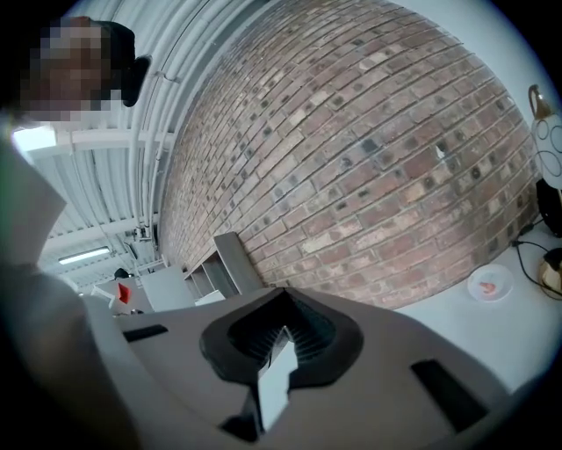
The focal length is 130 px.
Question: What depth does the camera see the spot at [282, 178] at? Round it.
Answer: Looks like 19 in.

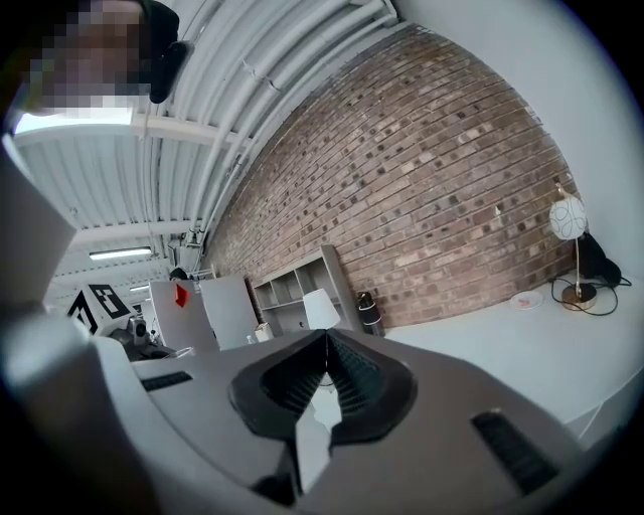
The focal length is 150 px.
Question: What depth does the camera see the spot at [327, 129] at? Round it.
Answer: Looks like 34 in.

